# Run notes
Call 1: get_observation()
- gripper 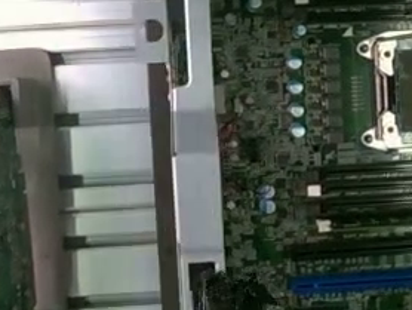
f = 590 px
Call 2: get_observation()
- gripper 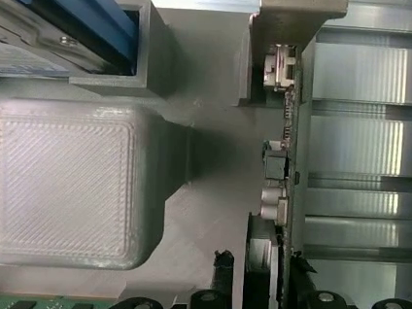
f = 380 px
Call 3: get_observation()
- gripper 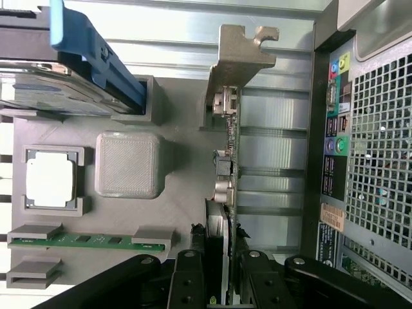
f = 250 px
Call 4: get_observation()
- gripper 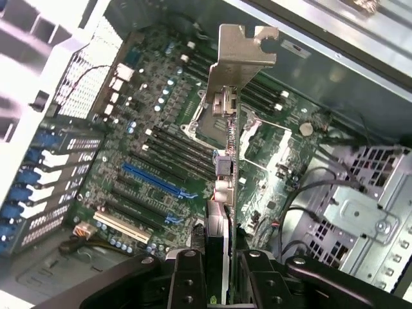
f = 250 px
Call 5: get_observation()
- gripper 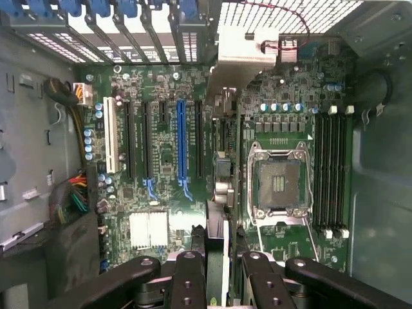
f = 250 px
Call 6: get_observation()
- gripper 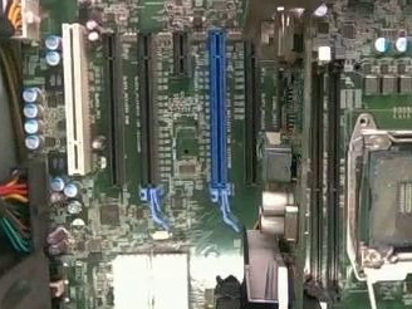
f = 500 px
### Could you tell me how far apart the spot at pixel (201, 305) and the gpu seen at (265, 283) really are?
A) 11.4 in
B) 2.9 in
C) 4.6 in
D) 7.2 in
D)

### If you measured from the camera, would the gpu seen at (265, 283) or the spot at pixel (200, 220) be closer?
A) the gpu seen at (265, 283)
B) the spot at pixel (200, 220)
A)

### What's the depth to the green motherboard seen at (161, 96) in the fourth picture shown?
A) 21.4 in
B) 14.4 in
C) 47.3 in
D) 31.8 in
B)

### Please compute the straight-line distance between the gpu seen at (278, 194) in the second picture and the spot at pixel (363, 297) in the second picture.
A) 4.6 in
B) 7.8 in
A)

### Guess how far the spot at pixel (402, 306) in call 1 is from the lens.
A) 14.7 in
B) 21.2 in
A)

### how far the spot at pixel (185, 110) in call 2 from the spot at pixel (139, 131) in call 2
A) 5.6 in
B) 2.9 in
A)

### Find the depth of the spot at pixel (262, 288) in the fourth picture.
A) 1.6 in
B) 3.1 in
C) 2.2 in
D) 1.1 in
B)

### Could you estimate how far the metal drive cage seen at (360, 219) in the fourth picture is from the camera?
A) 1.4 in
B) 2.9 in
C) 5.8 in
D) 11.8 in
D)

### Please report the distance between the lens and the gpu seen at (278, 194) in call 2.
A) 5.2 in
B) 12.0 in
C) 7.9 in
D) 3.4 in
A)

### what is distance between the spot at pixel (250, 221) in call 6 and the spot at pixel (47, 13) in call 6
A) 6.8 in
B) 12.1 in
A)

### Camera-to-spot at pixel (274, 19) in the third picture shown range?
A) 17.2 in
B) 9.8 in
B)

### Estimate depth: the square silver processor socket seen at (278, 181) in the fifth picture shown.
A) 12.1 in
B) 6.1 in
A)

